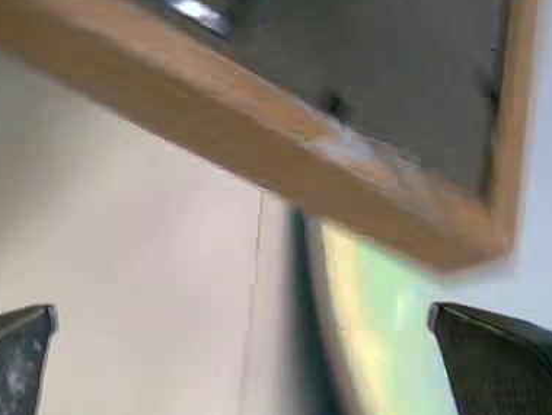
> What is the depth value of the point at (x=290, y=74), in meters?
around 0.110 m
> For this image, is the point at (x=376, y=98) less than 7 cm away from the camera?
no
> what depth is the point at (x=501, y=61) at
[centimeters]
around 16.0 cm
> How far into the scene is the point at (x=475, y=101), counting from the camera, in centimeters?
around 14.4 cm
